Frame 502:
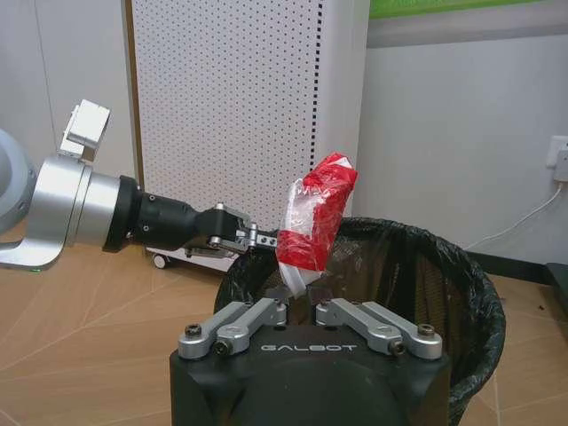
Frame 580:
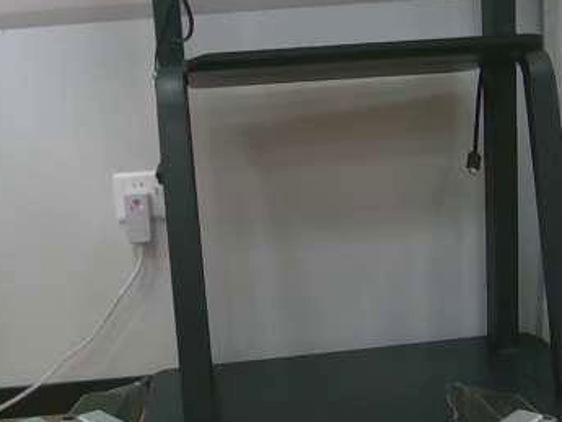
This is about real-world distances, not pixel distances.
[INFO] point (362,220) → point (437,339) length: 272 mm
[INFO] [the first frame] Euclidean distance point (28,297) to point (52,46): 768 mm
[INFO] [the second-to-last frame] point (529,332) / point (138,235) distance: 888 mm
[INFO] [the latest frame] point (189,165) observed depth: 843 mm
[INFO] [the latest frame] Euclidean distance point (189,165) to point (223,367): 416 mm
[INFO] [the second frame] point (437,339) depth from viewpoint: 1190 mm
